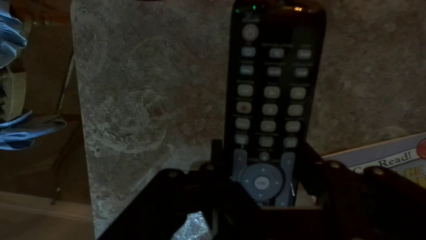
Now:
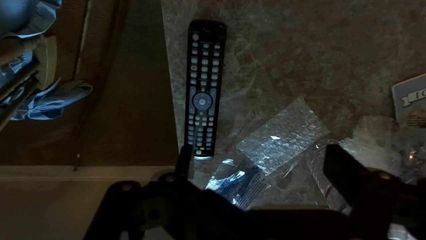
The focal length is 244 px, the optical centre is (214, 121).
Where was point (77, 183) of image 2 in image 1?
[49, 218]
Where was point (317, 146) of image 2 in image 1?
hidden
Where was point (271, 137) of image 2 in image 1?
hidden
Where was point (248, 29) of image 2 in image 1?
[156, 81]
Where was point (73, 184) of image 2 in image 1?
[44, 219]
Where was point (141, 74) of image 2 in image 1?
hidden
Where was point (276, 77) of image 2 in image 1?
[187, 133]
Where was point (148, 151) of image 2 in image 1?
hidden
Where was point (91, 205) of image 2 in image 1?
out of view
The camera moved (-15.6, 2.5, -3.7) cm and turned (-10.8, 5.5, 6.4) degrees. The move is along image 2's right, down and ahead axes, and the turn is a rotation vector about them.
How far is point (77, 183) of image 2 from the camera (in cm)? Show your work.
Same point in image 1: (49, 218)
Lens distortion: small
Corrected for the turn = (49, 218) rotated by (10.8, -5.5, -6.4) degrees = (34, 191)
Disparity in x = 34 - 77 = -43 px
Pixels from centre = 34 - 214 = -180 px
Depth = (focal length * move right - pixels from centre * move ahead) / disparity = (244 * (-15.6) - (-180) * (-3.7)) / (-43) = (-3806.4 - 666) / (-43) = -4472.4 / (-43) = 104.0 cm
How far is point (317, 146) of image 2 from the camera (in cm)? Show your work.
Same point in image 1: hidden, so can't triangulate
Depth by eye: about 39.6 cm
